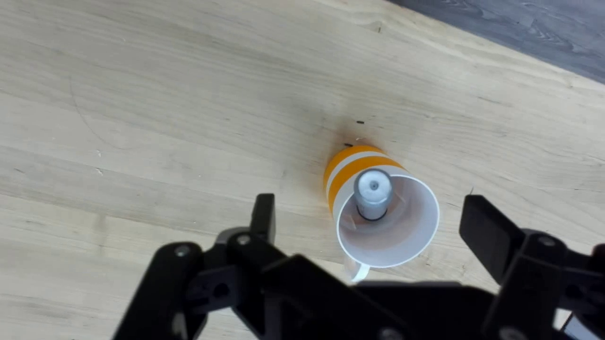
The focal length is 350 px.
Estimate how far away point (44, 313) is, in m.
0.33
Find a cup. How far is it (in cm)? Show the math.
Pixel: (397, 243)
Endpoints: (361, 145), (402, 263)
Size in the image = sqrt((402 - 361)**2 + (263 - 145)**2) = 125 px
Physical size ~ 10.0 cm
Depth = focal length * physical size / size in the image = 350 * 10.0 / 125 = 28.0 cm
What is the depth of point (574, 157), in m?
0.33
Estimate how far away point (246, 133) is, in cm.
28.9
